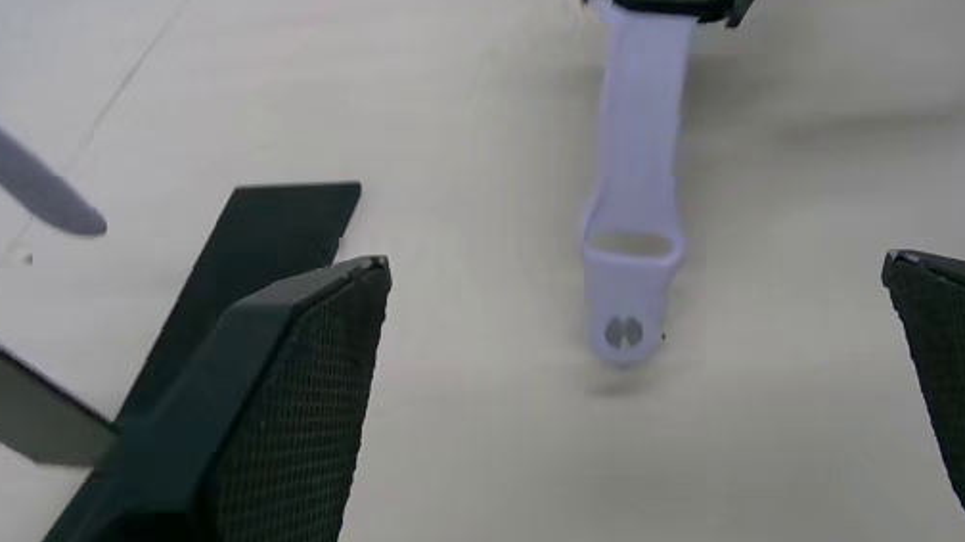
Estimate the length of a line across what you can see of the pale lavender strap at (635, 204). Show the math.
True span ≈ 9.6 cm
Edge pixels: (627, 365), (645, 13)
Span in the image = √((645 − 627)² + (365 − 13)²) = 352 px
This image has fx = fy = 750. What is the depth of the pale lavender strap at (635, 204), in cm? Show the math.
Depth = focal length × true span / span in the image = 750 × 9.6 / 352 = 20.5 cm
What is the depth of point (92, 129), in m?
0.367
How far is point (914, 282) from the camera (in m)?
0.096
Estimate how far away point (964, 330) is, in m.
0.084
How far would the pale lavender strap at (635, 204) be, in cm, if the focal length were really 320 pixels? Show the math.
Depth = focal length × true span / span in the image = 320 × 9.6 / 352 = 8.7 cm
